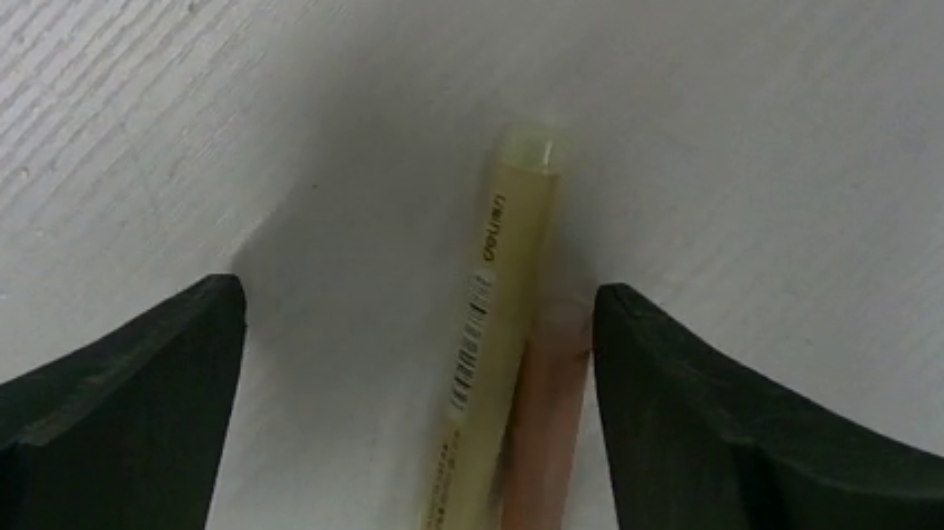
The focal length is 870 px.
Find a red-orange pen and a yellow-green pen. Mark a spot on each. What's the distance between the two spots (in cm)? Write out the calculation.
Red-orange pen: at (533, 508), depth ≈ 15.8 cm
Yellow-green pen: at (479, 386), depth ≈ 15.0 cm
Gap in the image plane ≈ 2.6 cm
Depth gap = 15.8 − 15.0 = 0.8 cm
Distance = √(gap in the image plane² + depth gap²) = √(2.6² + 0.8²) = 2.7 cm
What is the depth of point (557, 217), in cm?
14.5
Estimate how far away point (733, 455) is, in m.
0.078
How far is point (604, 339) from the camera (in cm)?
13.9
